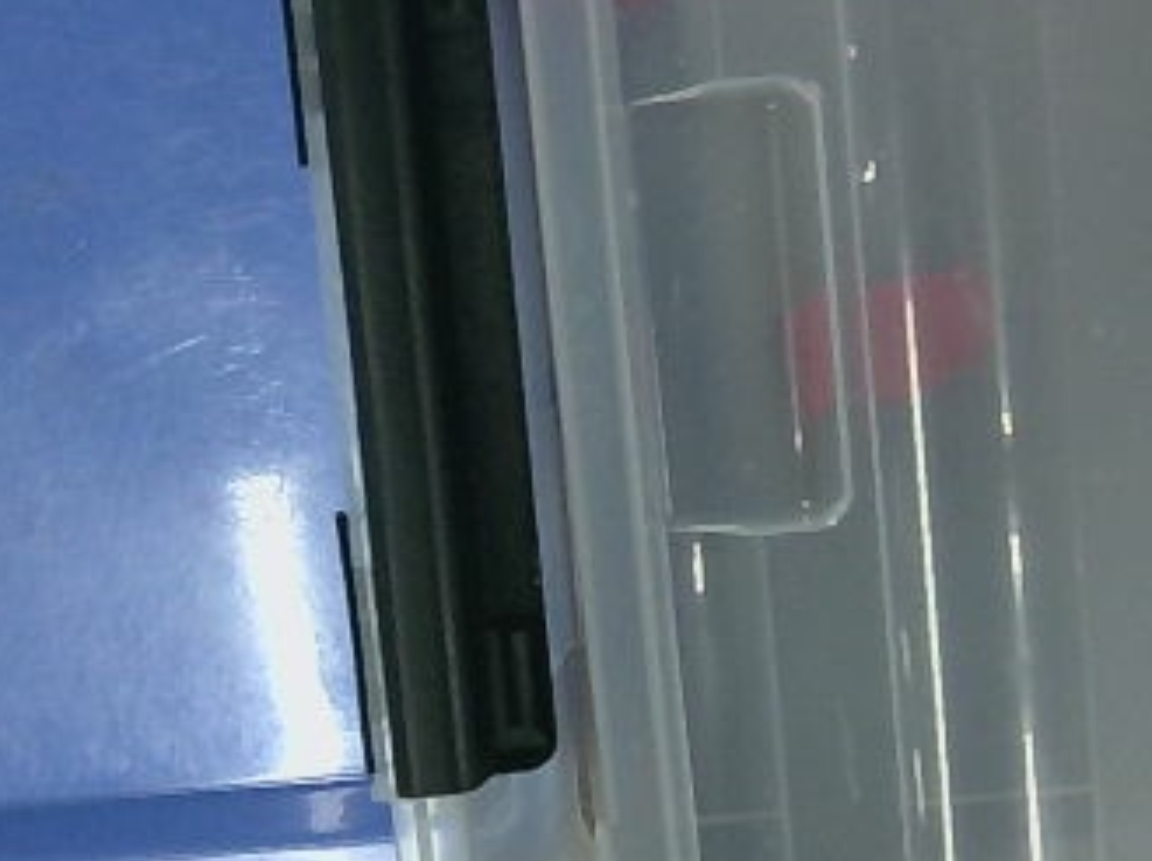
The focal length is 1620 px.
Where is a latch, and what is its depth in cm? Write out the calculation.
Location: (428, 323)
Edges: (340, 323), (515, 306)
Apparent size = sqrt((515 - 340)**2 + (323 - 306)**2) = 176 px
Physical size ~ 3.3 cm
Depth = focal length * physical size / apparent size = 1620 * 3.3 / 176 = 30.4 cm
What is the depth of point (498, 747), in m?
0.319
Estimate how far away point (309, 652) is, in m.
0.490
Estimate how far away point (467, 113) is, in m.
0.307
